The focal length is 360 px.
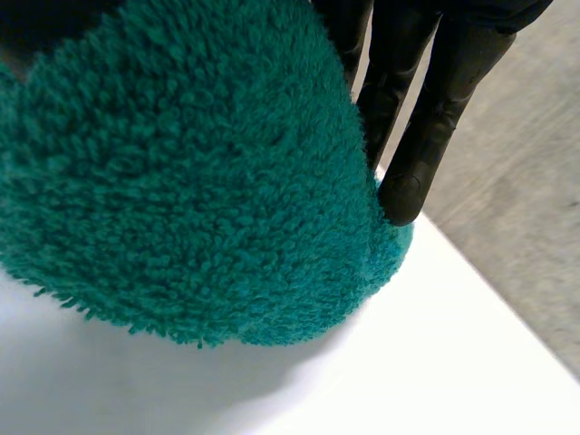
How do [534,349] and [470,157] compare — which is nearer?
[534,349]

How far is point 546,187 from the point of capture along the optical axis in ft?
1.606

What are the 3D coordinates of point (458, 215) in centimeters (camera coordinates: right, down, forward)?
(27.0, 0.1, 56.1)

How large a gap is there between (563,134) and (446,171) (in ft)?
0.518

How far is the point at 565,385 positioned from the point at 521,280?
0.141 m

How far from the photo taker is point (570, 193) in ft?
1.547

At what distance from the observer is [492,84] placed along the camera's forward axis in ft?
1.808

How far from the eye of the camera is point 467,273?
1.587 feet

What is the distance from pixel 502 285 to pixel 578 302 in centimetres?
8.6

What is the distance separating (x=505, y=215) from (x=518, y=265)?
0.240ft

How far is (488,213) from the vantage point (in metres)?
0.533

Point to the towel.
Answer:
(182,172)

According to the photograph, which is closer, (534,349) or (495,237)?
(534,349)

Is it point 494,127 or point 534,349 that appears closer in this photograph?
point 534,349

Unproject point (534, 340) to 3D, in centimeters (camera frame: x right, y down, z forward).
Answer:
(31.3, 15.9, 44.8)

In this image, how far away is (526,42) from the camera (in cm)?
52.8

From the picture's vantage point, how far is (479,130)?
1.823 feet

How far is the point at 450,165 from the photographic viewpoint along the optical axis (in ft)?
1.895
